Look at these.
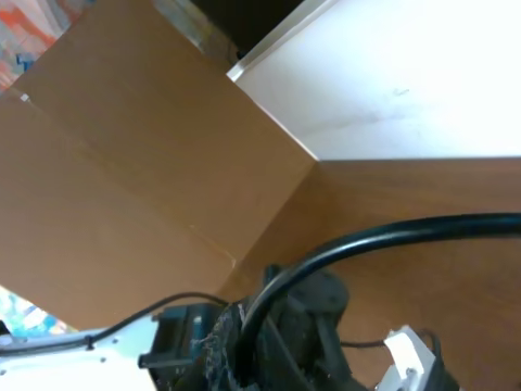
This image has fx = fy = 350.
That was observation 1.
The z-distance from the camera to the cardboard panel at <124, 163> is 0.90 meters.
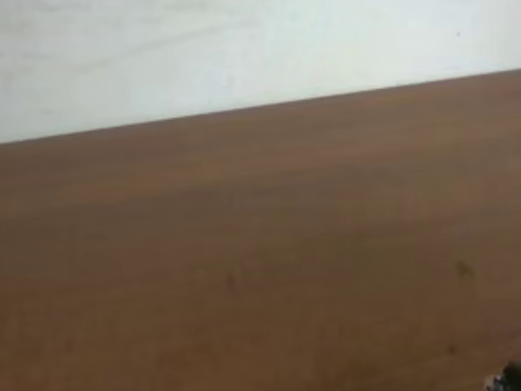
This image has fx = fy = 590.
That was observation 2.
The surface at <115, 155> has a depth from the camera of 0.55 meters.
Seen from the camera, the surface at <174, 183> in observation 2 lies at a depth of 0.50 meters.
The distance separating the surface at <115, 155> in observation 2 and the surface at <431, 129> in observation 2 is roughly 0.31 meters.
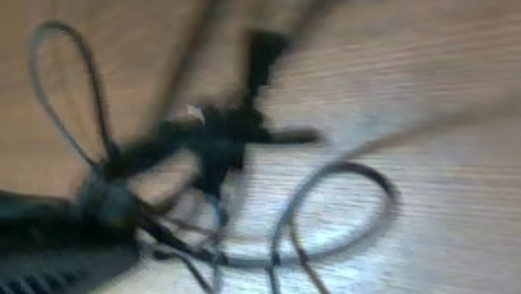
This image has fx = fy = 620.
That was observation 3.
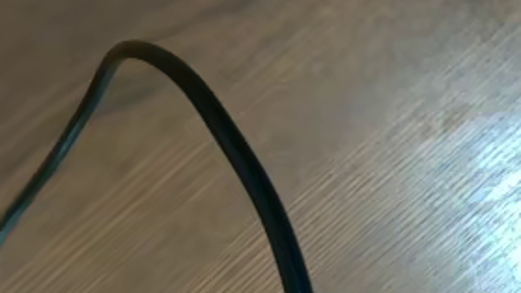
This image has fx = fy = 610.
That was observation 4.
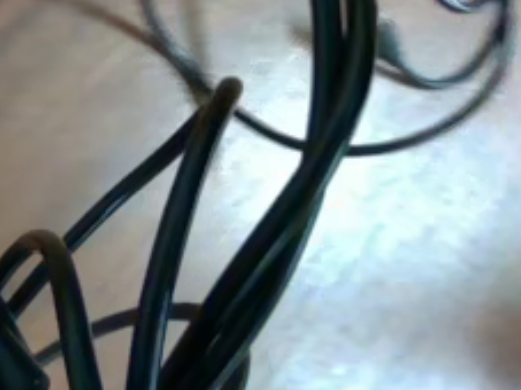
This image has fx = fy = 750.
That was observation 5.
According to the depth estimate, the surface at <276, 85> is 0.25 meters from the camera.
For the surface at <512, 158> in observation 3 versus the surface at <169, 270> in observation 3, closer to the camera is the surface at <512, 158> in observation 3.
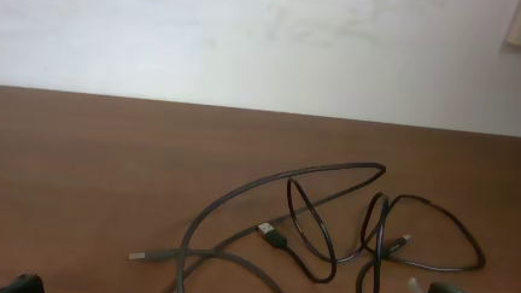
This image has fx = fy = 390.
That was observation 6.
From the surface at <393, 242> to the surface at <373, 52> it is 0.31 meters.
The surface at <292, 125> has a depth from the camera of 0.59 meters.
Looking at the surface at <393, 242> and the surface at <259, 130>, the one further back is the surface at <259, 130>.
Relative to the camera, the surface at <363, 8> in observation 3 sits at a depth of 0.23 meters.
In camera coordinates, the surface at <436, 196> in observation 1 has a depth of 0.64 meters.
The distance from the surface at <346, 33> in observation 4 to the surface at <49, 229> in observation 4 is 0.13 meters.
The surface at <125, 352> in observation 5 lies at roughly 0.21 meters from the camera.
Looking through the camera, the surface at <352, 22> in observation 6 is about 0.56 meters away.
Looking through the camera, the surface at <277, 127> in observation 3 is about 0.28 meters away.
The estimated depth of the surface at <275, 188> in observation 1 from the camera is 1.10 meters.
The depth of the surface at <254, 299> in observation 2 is 0.37 meters.
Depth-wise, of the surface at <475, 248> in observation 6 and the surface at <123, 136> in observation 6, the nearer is the surface at <475, 248> in observation 6.
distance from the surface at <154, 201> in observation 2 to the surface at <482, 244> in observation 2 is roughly 0.25 meters
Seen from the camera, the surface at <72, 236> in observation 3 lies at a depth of 0.17 meters.
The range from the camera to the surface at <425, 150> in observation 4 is 0.25 meters.
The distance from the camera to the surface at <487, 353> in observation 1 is 0.41 meters.
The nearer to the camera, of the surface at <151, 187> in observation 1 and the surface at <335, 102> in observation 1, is the surface at <335, 102> in observation 1.
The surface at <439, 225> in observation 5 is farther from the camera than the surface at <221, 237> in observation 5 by 0.07 meters.
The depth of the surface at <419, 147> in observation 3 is 0.23 meters.
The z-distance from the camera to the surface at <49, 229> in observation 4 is 0.23 meters.
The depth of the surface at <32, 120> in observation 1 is 0.81 meters.
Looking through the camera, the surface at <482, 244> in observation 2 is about 0.41 meters away.
